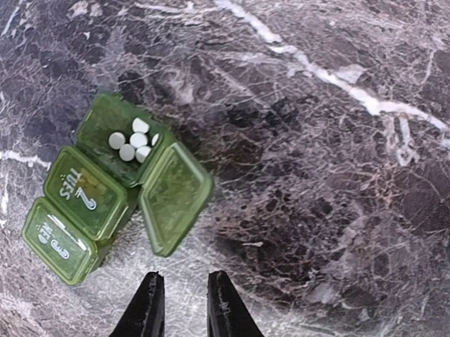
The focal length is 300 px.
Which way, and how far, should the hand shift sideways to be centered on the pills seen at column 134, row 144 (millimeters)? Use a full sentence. Lining my fingers up with the pills seen at column 134, row 144 takes a sideways move of 24 mm to the left.
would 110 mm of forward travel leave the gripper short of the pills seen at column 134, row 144 nope
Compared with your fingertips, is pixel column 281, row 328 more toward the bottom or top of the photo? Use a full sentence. Pixel column 281, row 328 is closer to the bottom edge than the fingertips.
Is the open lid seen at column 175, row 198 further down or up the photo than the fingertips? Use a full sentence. The open lid seen at column 175, row 198 is further up in the photo.
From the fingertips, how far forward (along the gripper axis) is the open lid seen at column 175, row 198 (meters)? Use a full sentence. Measured along the approach axis, the fingertips are short of the open lid seen at column 175, row 198 by 0.011 m.
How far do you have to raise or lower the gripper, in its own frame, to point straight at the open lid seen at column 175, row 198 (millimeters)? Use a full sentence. For the arm to point straight at the open lid seen at column 175, row 198, its up/down shift in the gripper's own frame is 30 mm up.
